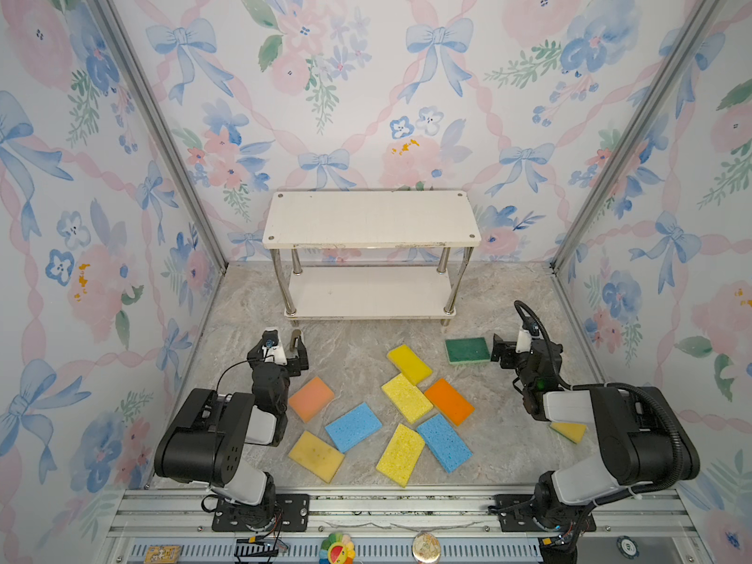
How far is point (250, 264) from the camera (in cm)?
124.3
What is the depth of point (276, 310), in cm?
110.6
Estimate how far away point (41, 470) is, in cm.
57.6
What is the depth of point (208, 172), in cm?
99.6
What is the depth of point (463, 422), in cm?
87.4
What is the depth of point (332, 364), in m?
0.995
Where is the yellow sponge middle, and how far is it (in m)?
(410, 400), 0.907 m
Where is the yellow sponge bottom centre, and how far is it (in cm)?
(402, 454), 82.2 cm
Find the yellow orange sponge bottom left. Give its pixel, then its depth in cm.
(322, 459), 81.3 cm
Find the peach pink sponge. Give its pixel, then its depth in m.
(309, 402), 0.903 m
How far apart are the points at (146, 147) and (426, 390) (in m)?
0.932
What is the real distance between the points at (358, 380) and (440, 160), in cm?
65.4
